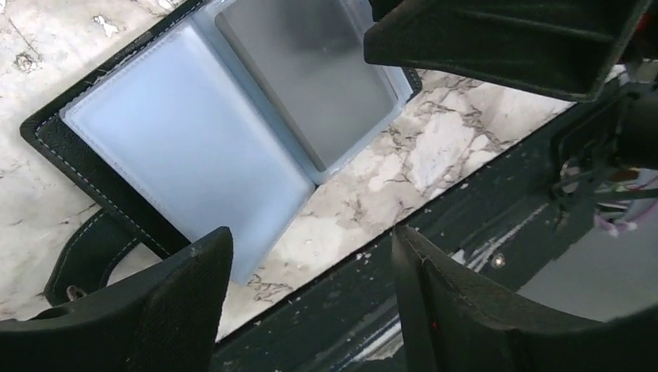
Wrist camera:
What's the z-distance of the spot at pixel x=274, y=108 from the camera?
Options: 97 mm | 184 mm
184 mm
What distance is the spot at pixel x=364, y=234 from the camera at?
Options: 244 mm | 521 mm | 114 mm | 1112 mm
244 mm
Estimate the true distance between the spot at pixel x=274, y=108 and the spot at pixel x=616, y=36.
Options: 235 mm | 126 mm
126 mm
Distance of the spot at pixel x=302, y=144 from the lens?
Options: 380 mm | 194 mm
194 mm
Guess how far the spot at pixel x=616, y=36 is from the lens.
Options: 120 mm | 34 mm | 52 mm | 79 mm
120 mm
